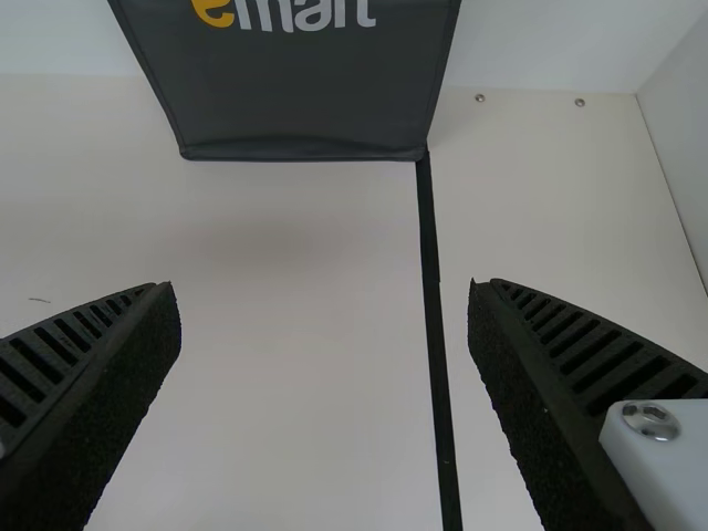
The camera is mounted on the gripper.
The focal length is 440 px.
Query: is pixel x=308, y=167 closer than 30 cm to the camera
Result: No.
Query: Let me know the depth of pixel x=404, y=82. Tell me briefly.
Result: The picture puts pixel x=404, y=82 at a depth of 42.7 cm.
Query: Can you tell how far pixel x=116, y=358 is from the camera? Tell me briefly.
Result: The distance between the lens and pixel x=116, y=358 is 8.4 cm.
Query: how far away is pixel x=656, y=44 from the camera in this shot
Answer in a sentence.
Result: From the viewpoint of this photo, pixel x=656, y=44 is 53.6 cm away.
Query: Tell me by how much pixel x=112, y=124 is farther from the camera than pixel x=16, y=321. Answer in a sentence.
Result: Measured from the camera, pixel x=112, y=124 sits behind pixel x=16, y=321 by 10.9 cm.
